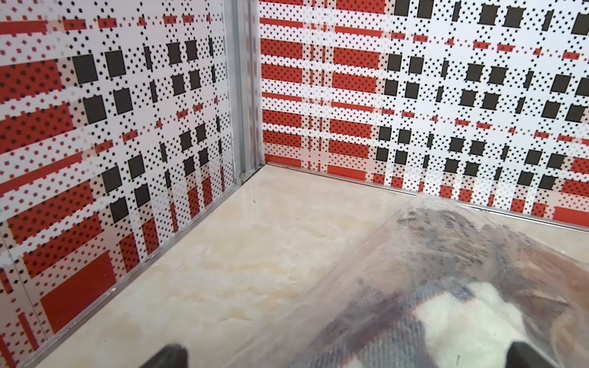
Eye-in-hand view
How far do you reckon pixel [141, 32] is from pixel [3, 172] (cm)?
16.5 centimeters or so.
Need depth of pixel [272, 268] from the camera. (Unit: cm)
Roughly 34.8 centimeters.
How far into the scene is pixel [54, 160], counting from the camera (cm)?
That's 30.2 centimeters.
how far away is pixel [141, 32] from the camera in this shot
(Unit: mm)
Estimated at 349 millimeters.
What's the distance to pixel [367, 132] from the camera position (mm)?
501 millimeters, roughly.
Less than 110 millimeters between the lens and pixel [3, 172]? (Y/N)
N
